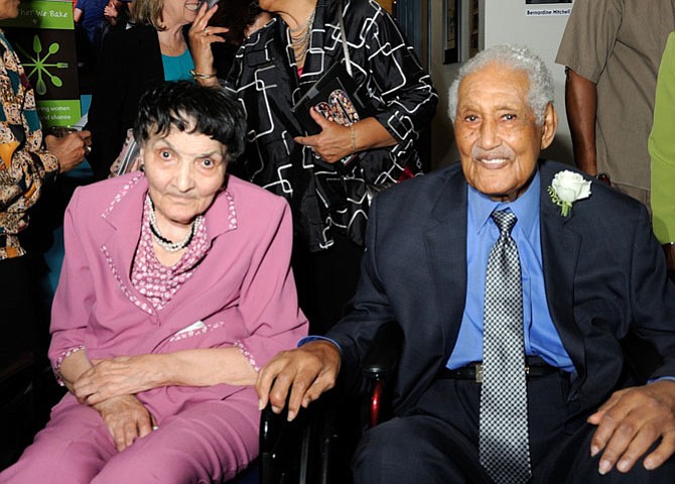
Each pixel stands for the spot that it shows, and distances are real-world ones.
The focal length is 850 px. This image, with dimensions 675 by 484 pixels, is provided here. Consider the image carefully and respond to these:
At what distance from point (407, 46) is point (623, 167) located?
975 millimetres

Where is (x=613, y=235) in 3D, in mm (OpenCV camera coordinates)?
(690, -16, 2125)

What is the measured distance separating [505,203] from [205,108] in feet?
2.67

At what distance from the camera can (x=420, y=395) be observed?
86.8 inches

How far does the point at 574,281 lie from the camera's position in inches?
83.7

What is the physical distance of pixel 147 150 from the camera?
7.22ft

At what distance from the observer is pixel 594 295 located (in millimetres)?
2125

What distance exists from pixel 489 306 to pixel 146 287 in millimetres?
885

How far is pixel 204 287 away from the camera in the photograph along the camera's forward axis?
2221mm

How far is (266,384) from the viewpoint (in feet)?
6.08

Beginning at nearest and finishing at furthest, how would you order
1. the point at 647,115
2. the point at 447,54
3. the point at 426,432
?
the point at 426,432 < the point at 647,115 < the point at 447,54

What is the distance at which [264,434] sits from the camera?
1.77 m

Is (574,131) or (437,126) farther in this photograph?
(437,126)

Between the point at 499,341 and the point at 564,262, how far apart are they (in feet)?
0.85

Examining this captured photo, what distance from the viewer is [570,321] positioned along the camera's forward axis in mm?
2096

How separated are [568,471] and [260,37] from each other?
1743 millimetres

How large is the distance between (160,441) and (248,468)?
0.89 ft

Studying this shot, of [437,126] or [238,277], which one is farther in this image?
[437,126]

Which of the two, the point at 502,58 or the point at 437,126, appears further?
the point at 437,126

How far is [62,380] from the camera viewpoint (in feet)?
7.50

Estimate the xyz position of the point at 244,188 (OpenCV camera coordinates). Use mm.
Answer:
(-255, -147, 2318)

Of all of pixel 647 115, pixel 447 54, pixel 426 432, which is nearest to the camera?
pixel 426 432

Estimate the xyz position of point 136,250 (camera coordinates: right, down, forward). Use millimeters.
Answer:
(-533, 23, 2250)
